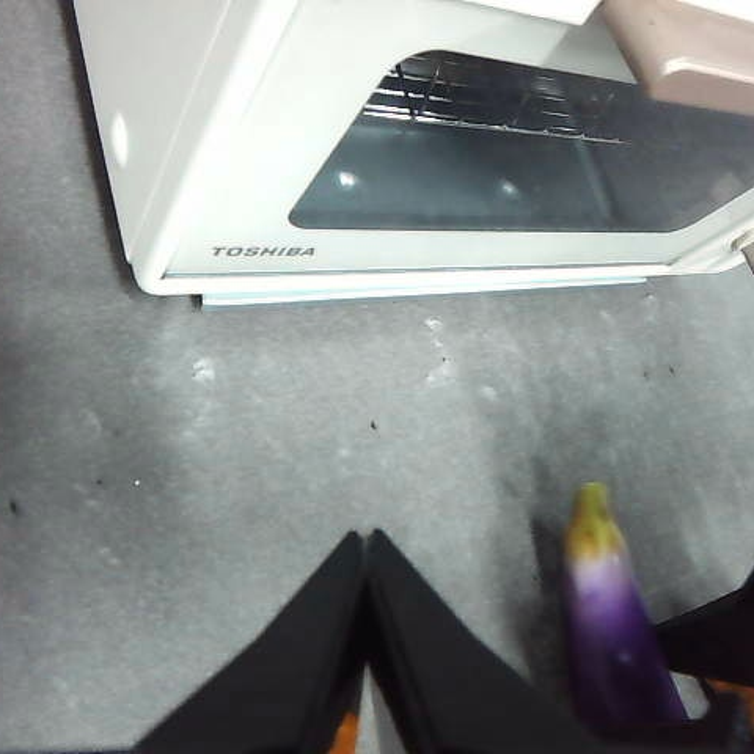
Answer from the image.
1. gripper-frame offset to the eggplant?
10.5 centimetres right / 15.2 centimetres down / 13.0 centimetres forward
